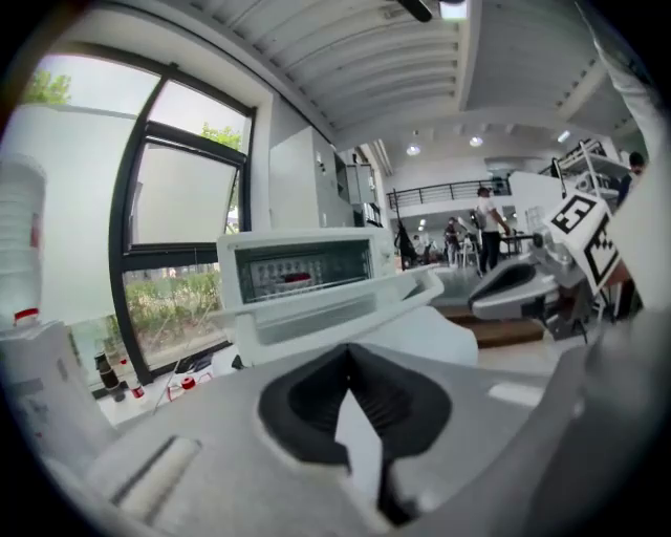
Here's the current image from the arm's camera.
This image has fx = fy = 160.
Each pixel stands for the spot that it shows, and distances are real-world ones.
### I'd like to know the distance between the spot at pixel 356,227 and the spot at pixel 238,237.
1.258 m

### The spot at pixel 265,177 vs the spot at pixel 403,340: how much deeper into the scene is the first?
0.691 m

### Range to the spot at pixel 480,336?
1.074 m

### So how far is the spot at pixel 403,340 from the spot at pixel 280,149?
1.345 m

